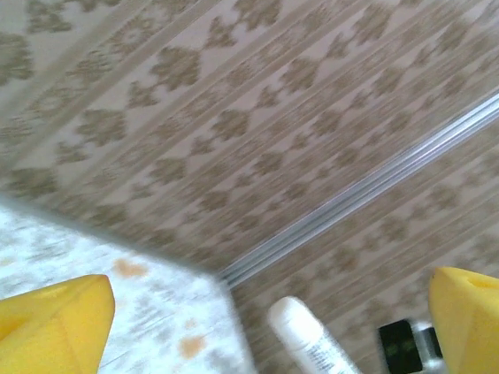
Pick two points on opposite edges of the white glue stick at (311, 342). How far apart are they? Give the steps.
Real size: about 2.6 cm
Opposite edges: (292, 358), (326, 331)
Size in the image = sqrt((326 - 292)^2 + (358 - 331)^2) = 43 px
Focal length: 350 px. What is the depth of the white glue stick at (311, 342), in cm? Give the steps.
Depth = focal length * real size / size in the image = 350 * 2.6 / 43 = 21.2 cm
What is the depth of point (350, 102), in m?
0.643
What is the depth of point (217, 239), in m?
0.807
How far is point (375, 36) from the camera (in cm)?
55.3
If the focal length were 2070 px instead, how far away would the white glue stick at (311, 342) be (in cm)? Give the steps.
Depth = focal length * real size / size in the image = 2070 * 2.6 / 43 = 125.2 cm
